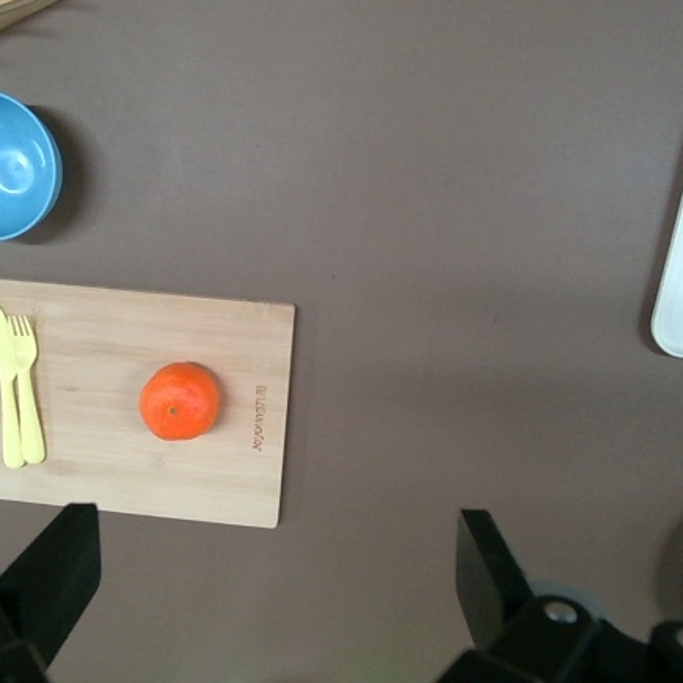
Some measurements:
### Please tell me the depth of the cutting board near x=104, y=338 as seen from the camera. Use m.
0.616 m

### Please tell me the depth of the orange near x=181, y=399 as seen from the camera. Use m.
0.565 m

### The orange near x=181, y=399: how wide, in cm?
7.6 cm

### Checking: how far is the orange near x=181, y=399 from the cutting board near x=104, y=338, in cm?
11.6 cm

